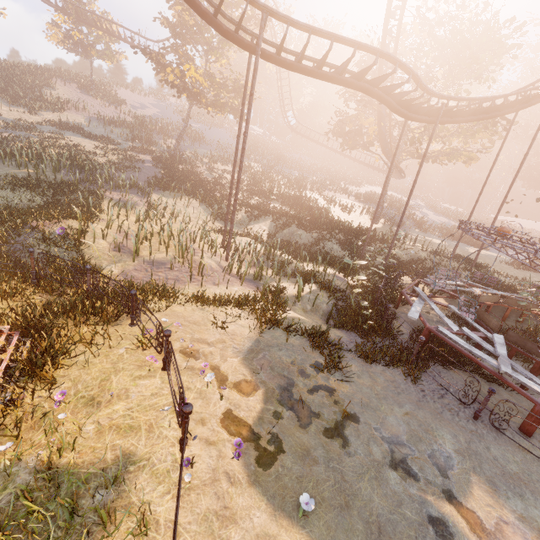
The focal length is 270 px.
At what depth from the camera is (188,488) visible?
395 centimetres

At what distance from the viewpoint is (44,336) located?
6.38 meters

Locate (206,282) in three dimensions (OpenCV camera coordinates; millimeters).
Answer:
(-2527, 485, 10711)

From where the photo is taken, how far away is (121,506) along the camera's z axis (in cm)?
361

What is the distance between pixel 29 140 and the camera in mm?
21453

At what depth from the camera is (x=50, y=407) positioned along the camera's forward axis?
16.0ft

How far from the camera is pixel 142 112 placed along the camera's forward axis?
43688 mm

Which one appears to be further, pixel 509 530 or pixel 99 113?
pixel 99 113

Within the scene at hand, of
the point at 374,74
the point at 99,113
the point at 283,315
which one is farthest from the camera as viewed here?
the point at 99,113

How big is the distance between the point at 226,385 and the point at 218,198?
18524 mm

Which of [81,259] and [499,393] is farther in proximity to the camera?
[81,259]

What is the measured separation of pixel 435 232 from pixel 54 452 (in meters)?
42.0

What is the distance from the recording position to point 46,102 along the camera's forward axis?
32719mm

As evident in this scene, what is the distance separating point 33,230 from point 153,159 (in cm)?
1990

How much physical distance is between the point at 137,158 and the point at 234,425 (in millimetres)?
28694

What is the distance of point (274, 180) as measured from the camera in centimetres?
3512

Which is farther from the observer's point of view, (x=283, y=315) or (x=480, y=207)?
(x=480, y=207)

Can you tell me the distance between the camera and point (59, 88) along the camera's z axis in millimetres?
38406

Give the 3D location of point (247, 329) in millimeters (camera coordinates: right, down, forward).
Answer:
(-677, 1802, 8180)

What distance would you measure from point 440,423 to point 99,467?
22.5ft

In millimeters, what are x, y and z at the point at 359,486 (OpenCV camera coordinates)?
(1504, 3623, 4520)

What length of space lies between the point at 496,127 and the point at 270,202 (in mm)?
21060

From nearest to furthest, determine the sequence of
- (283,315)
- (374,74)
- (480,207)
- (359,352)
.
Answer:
(359,352)
(283,315)
(374,74)
(480,207)
